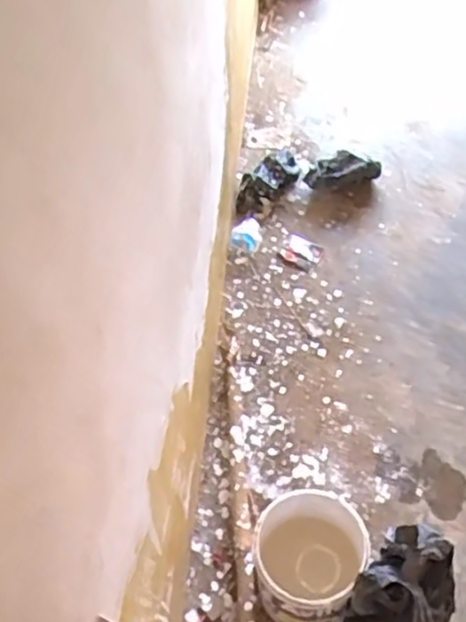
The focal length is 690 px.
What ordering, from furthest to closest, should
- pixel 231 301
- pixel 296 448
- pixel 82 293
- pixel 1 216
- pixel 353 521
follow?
pixel 231 301 → pixel 296 448 → pixel 353 521 → pixel 82 293 → pixel 1 216

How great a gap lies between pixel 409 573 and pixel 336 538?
0.518 feet

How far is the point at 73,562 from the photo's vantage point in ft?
1.919

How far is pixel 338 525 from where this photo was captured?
1159mm

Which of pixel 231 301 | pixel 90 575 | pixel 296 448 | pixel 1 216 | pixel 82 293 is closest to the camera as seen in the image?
pixel 1 216

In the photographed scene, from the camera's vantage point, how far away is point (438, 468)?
4.364ft

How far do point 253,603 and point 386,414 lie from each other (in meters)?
0.462

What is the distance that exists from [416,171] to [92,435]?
1445mm

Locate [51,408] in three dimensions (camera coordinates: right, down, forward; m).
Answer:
(-0.129, 0.069, 0.499)

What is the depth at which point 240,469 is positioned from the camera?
4.449 ft

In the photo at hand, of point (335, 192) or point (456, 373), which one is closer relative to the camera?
point (456, 373)

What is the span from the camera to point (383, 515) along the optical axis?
4.344ft

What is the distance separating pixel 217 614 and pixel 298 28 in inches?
70.74

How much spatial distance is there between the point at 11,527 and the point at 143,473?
39.9cm

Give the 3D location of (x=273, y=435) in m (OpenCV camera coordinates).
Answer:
(0.083, 0.250, 1.406)

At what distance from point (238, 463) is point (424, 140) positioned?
1.044 metres

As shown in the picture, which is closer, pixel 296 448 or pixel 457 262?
pixel 296 448

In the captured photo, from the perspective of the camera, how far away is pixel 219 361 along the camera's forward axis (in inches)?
57.56

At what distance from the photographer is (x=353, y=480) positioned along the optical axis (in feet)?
4.445

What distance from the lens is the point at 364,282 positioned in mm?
1633

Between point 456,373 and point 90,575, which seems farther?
point 456,373

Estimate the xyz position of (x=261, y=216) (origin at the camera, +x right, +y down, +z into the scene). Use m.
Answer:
(0.071, -0.236, 1.713)

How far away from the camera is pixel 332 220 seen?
5.630ft
